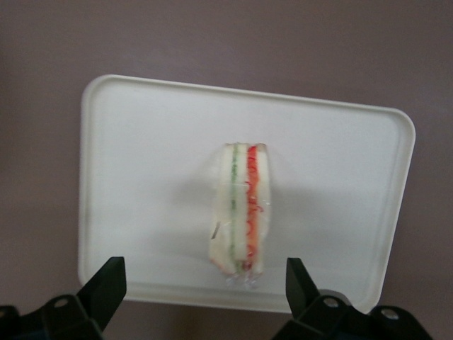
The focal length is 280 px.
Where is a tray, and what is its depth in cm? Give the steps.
Location: (142, 178)
Edge pixels: (80, 182), (396, 220)
Size in the image = √((396 − 80)² + (220 − 182)²) = 318 px
Real size ≈ 38.8 cm
Depth = focal length × real size / size in the image = 280 × 38.8 / 318 = 34.2 cm
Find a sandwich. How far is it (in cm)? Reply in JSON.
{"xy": [242, 213], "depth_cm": 26.3}
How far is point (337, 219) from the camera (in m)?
0.339
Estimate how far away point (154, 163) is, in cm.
32.0
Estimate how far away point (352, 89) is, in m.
0.314
